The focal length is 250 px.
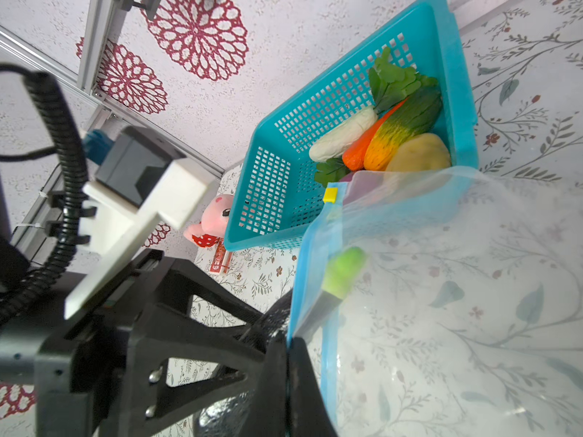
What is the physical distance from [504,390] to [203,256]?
64.5cm

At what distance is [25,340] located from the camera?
4.61 inches

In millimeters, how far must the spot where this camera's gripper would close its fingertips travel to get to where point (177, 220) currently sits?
78

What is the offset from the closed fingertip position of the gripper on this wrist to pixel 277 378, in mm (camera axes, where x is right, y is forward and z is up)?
(-2, -23, 5)

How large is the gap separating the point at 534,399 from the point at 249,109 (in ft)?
2.14

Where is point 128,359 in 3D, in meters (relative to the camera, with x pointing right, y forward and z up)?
(-0.075, 0.113, -0.061)

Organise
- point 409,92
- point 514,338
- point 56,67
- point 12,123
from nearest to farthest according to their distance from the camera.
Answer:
1. point 514,338
2. point 409,92
3. point 12,123
4. point 56,67

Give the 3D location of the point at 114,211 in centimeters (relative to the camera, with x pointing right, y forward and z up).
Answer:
(-9.3, 12.7, 0.3)

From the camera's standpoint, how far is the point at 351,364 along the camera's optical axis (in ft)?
0.95

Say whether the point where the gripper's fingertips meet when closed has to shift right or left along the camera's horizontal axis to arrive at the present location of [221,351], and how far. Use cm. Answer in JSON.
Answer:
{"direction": "left", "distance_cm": 3.6}

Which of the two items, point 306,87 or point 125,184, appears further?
point 306,87

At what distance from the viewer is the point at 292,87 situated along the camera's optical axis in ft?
1.79

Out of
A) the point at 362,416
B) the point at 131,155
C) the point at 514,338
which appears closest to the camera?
the point at 131,155

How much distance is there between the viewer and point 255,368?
14.3cm

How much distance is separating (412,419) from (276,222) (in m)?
0.32

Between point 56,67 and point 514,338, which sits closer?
point 514,338

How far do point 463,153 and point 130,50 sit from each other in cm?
68.0

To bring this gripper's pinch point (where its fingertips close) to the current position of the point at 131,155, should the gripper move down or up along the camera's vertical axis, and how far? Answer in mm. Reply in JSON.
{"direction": "up", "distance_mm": 76}

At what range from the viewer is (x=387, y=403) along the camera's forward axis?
251 mm

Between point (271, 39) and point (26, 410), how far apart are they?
0.88 metres

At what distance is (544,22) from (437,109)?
0.14 m

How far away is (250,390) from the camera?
147 millimetres

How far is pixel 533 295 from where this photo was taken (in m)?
0.21

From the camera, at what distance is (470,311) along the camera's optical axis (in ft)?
0.76

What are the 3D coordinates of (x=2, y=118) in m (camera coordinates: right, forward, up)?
(-0.658, 0.542, 0.213)

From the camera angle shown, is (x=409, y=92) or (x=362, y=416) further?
(x=409, y=92)

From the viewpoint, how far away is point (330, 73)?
14.53 inches
